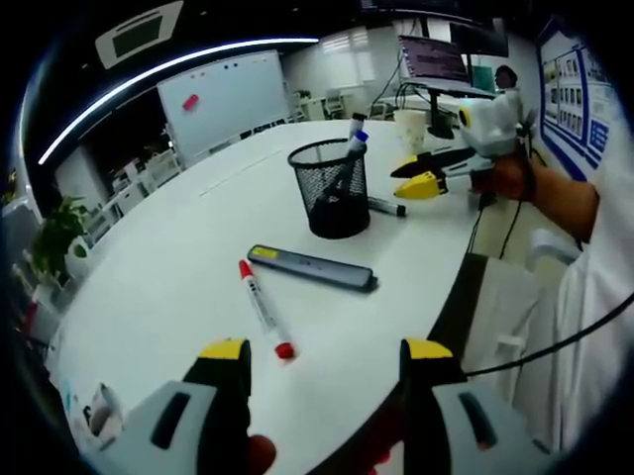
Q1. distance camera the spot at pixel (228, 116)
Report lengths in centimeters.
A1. 109.3

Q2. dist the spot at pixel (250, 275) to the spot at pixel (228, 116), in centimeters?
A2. 135.1

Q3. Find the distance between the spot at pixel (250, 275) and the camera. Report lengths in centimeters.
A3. 21.2

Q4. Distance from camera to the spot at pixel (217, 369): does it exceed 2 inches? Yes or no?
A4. Yes

